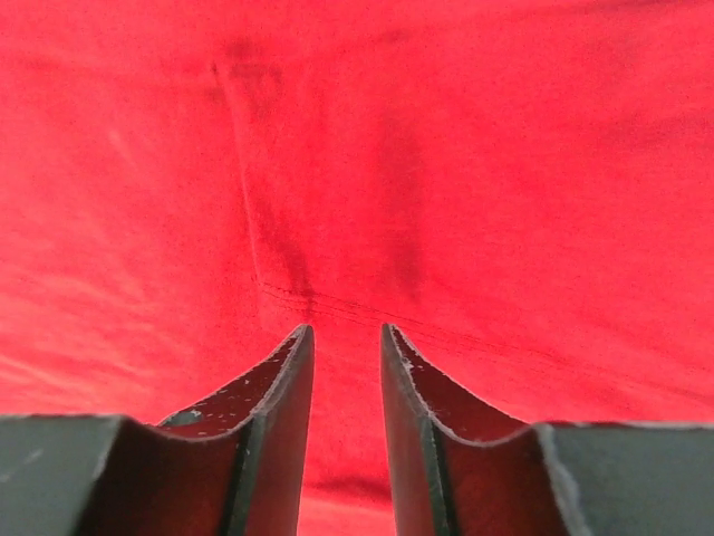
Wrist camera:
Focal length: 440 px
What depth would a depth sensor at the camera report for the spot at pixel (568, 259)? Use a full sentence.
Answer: The distance from the camera to the spot at pixel (568, 259) is 168 mm.
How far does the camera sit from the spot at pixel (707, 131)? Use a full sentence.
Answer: The distance between the camera and the spot at pixel (707, 131) comes out to 149 mm.
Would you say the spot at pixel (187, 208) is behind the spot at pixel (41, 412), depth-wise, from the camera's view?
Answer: No
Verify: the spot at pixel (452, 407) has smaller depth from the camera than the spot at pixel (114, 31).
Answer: Yes
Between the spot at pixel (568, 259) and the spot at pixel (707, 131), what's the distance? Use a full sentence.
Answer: Going straight from the spot at pixel (568, 259) to the spot at pixel (707, 131) covers 62 mm.
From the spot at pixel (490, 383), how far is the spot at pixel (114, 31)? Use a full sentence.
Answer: A straight line from the spot at pixel (490, 383) to the spot at pixel (114, 31) would be 203 mm long.
